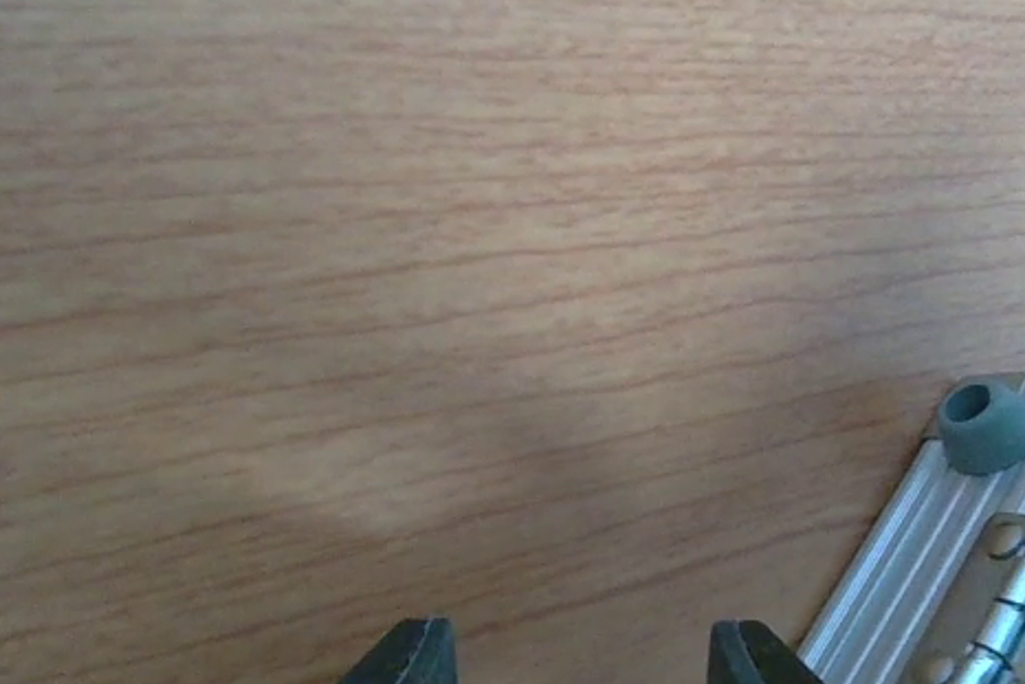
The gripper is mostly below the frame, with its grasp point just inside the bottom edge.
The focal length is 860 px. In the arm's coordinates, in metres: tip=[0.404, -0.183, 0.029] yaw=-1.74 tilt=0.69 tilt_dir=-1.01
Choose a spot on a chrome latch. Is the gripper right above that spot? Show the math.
Chrome latch: at (1017, 638)
Spot straight below the gripper: (517, 635)
Error right in the image ≈ 0.053 m
Error up in the image ≈ 0.000 m
Image right, in the arm's axes = (cos(yaw), sin(yaw)) = (cos(-1.74), sin(-1.74)) = (-0.168, -0.986)
Image up, in the arm's axes = (-sin(yaw), cos(yaw)) = (0.986, -0.168)
Move = error right × image right + error up × image up = 0.053 × (-0.168, -0.986) + 0.000 × (0.986, -0.168) = (-0.009, -0.052) m
Target = tip + move = (0.404, -0.183) + (-0.009, -0.052) = (0.395, -0.235) m
Distance to move = √((-0.009)² + (-0.052)²) = 0.053 m
Lined up (within 0.02 m)? 0.053 ≥ 0.02, so no
